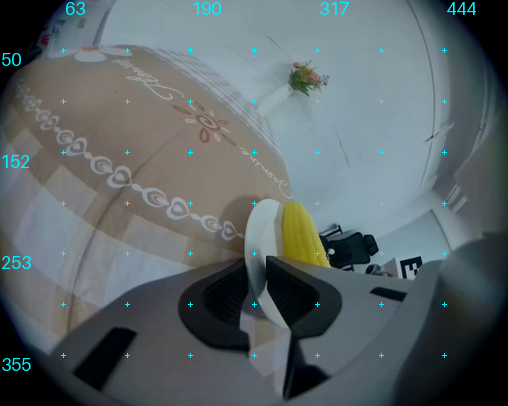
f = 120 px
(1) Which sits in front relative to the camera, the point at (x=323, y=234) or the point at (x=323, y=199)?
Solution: The point at (x=323, y=199)
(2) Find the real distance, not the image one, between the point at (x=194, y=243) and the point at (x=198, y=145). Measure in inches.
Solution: 4.7 inches
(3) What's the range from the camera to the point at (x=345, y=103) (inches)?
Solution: 19.1 inches
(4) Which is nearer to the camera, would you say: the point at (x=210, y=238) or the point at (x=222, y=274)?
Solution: The point at (x=222, y=274)
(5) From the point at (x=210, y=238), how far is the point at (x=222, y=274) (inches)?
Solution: 1.4 inches
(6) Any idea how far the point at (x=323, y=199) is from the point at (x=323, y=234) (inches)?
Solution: 31.5 inches
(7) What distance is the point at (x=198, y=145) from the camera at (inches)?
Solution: 5.4 inches
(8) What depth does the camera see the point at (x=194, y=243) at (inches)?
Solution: 3.4 inches
